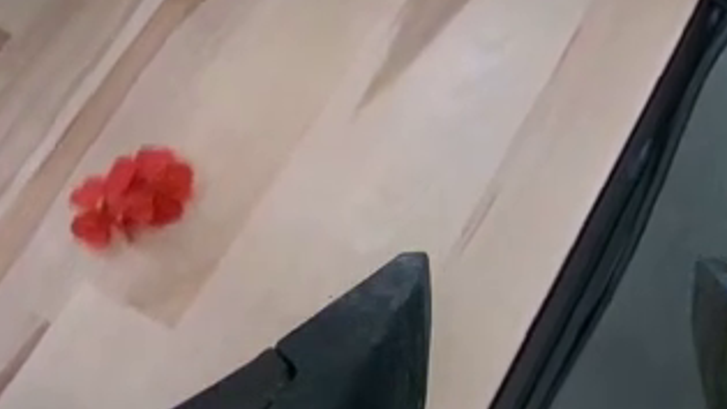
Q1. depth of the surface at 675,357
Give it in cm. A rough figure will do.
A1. 117 cm, roughly.

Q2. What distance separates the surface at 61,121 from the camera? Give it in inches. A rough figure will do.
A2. 14 in, roughly.

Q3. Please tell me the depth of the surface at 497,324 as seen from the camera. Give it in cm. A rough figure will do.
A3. Its depth is about 35 cm.

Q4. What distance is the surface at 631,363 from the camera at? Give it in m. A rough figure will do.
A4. 1.17 m from the camera.

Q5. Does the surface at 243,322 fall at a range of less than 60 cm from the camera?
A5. yes

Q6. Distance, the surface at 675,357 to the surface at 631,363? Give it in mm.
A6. ~78 mm

